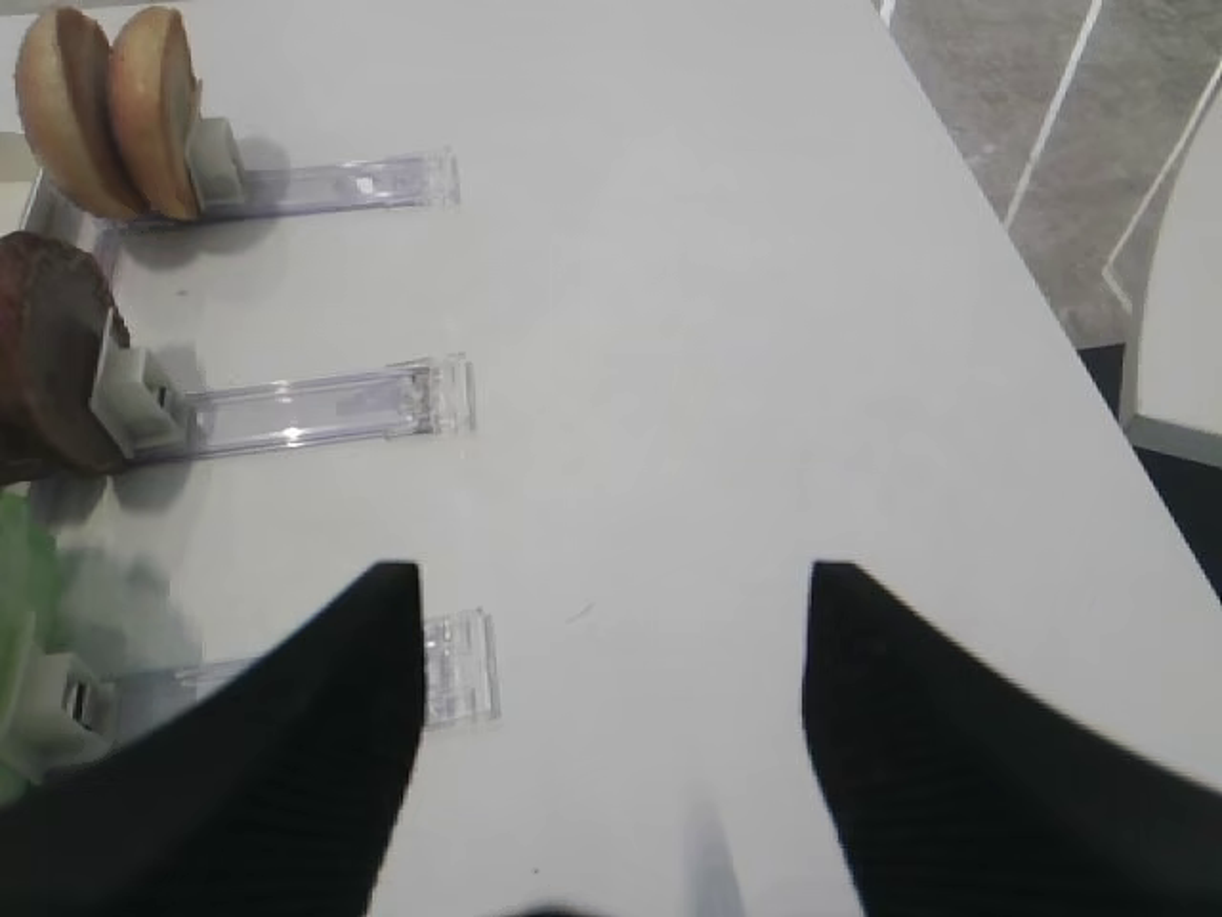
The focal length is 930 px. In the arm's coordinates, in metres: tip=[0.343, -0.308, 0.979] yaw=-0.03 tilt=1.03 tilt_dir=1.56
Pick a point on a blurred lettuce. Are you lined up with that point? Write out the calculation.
Blurred lettuce: pixel (14, 631)
Going straight down, the gripper lands at: (625, 903)
Gap right in the picture ≈ -0.168 m
Gap up in the picture ≈ 0.058 m
Picture right, in the arm's axes = (cos(yaw), sin(yaw)) = (cos(-0.03), sin(-0.03)) = (1.000, -0.030)
Picture up, in the arm's axes = (-sin(yaw), cos(yaw)) = (0.030, 1.000)
Move = gap right × picture right + gap up × picture up = -0.168 × (1.000, -0.030) + 0.058 × (0.030, 1.000) = (-0.166, 0.063) m
New position = tip + move = (0.343, -0.308) + (-0.166, 0.063) = (0.177, -0.245) m
Distance to move = √((-0.166)² + 0.063²) = 0.178 m
Lined up (within 0.02 m)? 0.178 ≥ 0.02, so no
